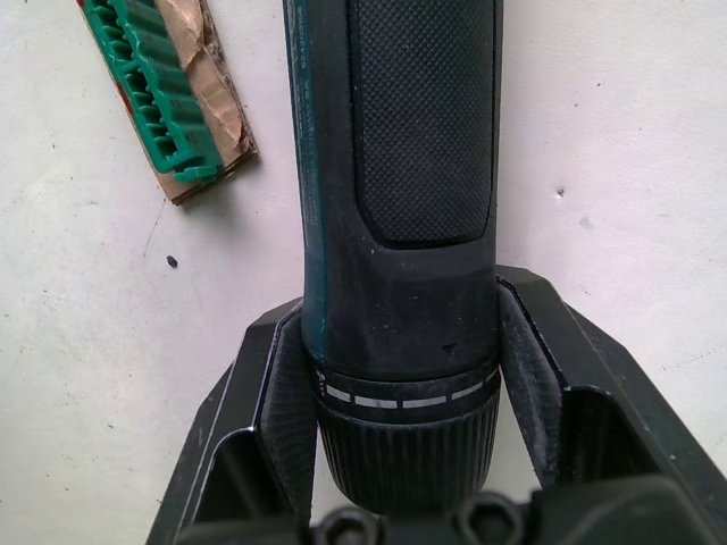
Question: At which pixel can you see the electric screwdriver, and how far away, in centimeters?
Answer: (402, 216), 7.1 centimeters

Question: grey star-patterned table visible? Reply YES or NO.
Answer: NO.

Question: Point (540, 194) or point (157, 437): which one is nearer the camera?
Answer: Point (540, 194).

